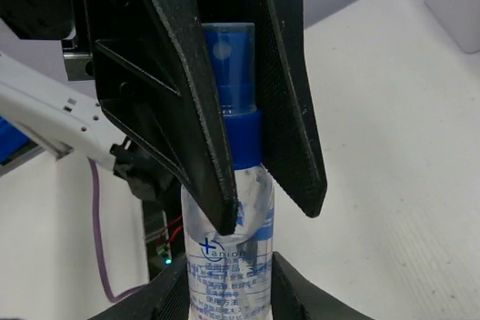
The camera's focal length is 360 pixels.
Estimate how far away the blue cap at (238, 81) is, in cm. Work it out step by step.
True size: about 4.1 cm
Edge pixels: (228, 23), (254, 165)
Size in the image = sqrt((254 - 228)^2 + (165 - 23)^2) = 144 px
Distance from the camera = focal length * true size / size in the image = 360 * 4.1 / 144 = 10.2 cm
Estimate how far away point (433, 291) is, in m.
0.339
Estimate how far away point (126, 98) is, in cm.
12.6
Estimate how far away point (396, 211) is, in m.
0.391
